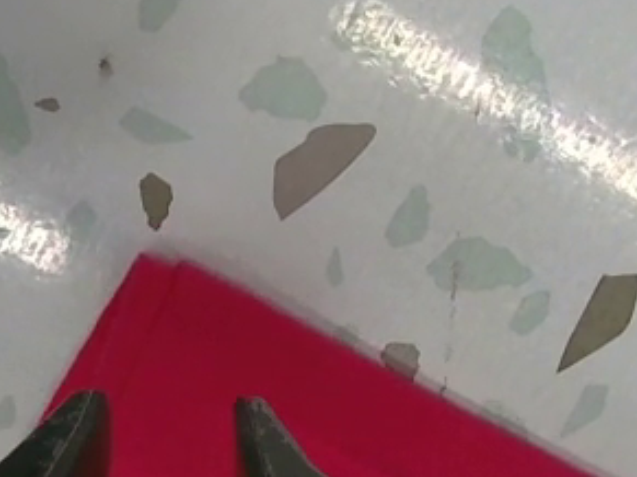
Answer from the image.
the point at (75, 408) distance from lens: 0.129 meters.
sensor-to-point at (206, 103) distance: 0.183 meters.
the point at (305, 421) camera depth: 0.197 meters.
depth at the point at (241, 265): 0.192 meters.
